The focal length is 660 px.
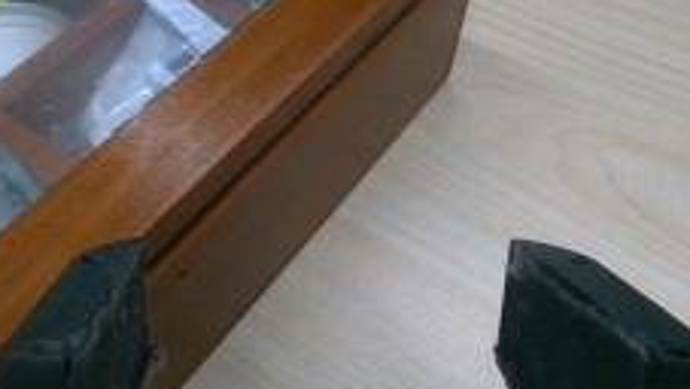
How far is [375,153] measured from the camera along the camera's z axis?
0.208 metres

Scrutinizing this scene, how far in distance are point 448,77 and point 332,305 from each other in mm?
98

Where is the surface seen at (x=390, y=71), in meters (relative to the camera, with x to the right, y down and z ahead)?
(0.012, -0.033, 0.184)

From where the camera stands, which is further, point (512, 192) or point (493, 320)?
point (512, 192)

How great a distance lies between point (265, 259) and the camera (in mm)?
170

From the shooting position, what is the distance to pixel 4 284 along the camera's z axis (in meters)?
0.109

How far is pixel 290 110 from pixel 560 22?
0.502ft

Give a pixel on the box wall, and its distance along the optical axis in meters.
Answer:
(308,162), 0.165 meters

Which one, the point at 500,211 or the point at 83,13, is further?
the point at 500,211

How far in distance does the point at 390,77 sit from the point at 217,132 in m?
0.067

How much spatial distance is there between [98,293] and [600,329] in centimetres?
5.7

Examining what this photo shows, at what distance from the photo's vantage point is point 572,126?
22.8 cm

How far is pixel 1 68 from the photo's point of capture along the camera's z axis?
161 mm

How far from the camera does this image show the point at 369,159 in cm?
20.6

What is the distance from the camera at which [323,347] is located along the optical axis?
6.84 inches

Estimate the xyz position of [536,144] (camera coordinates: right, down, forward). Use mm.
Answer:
(60, -16, 222)

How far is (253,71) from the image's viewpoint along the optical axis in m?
0.145

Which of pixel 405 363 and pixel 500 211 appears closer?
pixel 405 363
